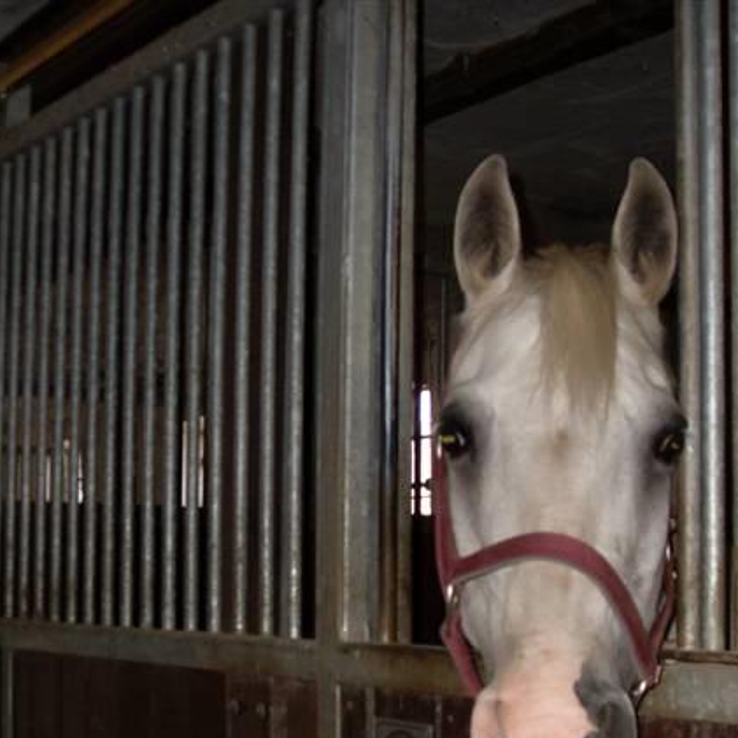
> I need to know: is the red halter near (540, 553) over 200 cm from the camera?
No
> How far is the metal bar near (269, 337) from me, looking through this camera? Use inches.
Approximately 81.9 in
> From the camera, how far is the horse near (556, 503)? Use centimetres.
Approximately 161.1 cm
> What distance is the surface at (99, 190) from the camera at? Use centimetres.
Approximately 241.8 cm
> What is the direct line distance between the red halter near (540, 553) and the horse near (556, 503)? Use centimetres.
Approximately 5.7 cm
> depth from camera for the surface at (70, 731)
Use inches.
Approximately 93.6 in
